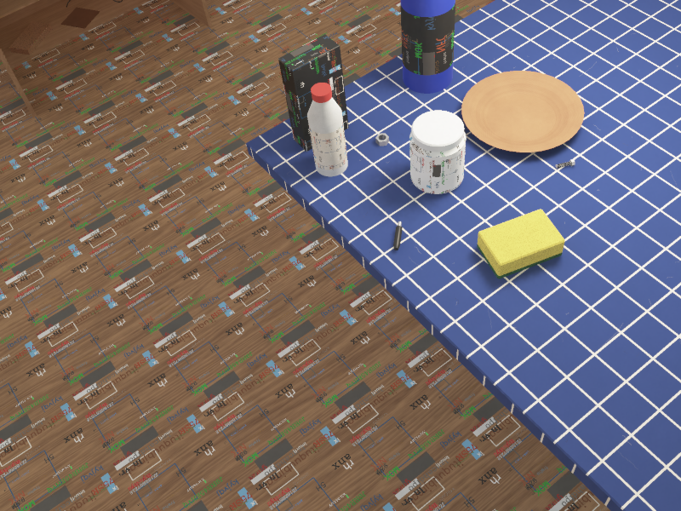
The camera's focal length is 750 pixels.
Question: What depth does the camera see the point at [46, 376] at?
[1] 190 cm
[2] 133 cm
Answer: 1

Question: Less than 51 cm from the camera: is that where the jar at [437, 152] is?
[1] No
[2] Yes
Answer: 1

Question: Depth of the sponge at [520, 244] from the viewer?
[1] 105 cm
[2] 54 cm
[3] 202 cm
Answer: 1

Question: Depth to the bottle at [327, 132], please.
[1] 113 cm
[2] 68 cm
Answer: 1

Question: Find the depth of the box at [307, 74].
[1] 427 cm
[2] 220 cm
[3] 114 cm
[4] 827 cm
Answer: 3

Question: Depth estimate for the point at [266, 120], please.
[1] 240 cm
[2] 57 cm
[3] 117 cm
Answer: 1

